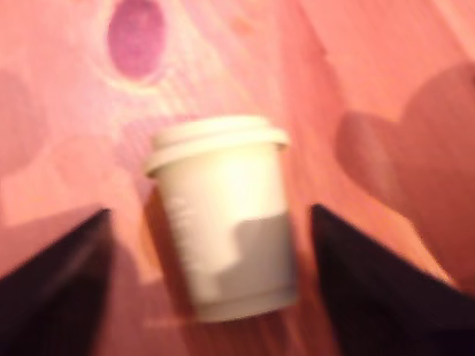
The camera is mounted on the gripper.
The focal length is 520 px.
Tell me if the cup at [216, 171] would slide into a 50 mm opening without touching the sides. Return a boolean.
True

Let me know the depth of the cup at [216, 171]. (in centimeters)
It's about 11.3 cm away.

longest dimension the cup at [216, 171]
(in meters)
My estimate is 0.043 m.

